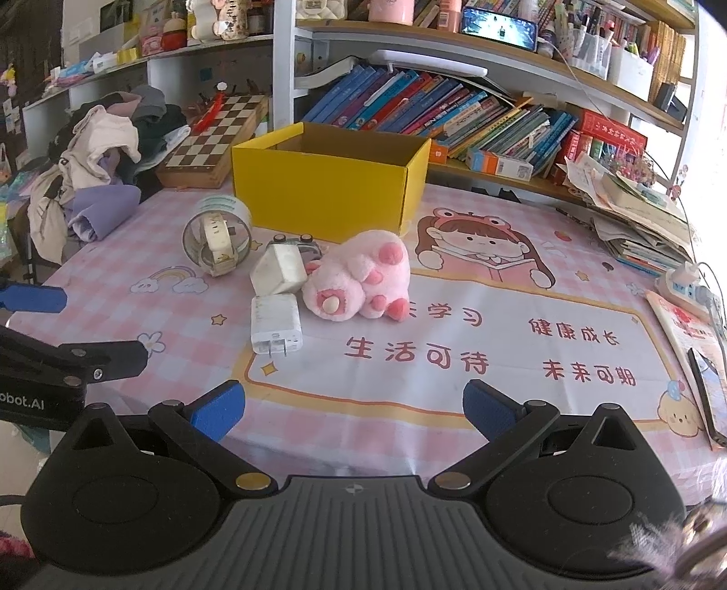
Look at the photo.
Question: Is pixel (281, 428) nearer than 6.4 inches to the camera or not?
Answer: no

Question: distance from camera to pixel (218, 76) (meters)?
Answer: about 0.817 meters

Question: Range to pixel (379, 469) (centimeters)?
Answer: about 21.4 centimeters

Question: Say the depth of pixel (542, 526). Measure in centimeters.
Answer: about 3.8 centimeters

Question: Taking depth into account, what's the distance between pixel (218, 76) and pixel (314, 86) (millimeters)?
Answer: about 461 millimeters

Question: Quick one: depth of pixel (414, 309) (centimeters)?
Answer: about 34.9 centimeters

